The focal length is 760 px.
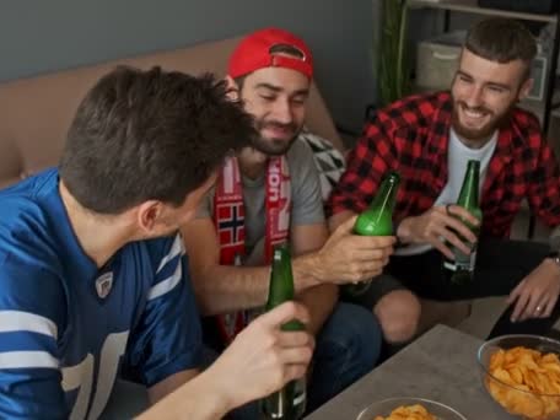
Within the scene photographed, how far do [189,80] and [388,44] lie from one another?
7.70 feet

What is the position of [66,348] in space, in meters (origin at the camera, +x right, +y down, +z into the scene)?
(-0.33, 0.22, 1.19)

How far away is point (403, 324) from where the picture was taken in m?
1.95

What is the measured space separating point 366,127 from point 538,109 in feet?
5.09

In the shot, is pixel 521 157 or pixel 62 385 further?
pixel 521 157

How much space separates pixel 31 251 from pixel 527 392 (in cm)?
82

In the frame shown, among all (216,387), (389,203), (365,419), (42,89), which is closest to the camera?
(216,387)

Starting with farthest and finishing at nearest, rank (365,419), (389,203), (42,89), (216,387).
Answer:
(42,89)
(389,203)
(365,419)
(216,387)

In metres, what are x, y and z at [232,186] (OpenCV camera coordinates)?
(-0.11, -0.06, 1.80)

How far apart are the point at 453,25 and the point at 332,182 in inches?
77.3

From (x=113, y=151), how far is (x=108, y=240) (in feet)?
0.57

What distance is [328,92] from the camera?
3323 millimetres

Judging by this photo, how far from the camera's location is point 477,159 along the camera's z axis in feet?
7.04

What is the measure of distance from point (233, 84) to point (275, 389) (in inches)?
37.8

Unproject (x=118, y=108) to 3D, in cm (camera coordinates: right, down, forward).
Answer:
(-23, -14, 106)

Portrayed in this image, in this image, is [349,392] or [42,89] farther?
[42,89]

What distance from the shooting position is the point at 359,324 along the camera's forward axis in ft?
6.13

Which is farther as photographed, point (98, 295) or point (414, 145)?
point (414, 145)

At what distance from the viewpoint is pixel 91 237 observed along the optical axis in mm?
1159

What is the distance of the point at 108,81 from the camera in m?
1.11

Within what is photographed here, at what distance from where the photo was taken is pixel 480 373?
1.43 meters

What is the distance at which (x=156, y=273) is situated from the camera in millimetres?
1358

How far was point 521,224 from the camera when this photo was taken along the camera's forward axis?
3565mm
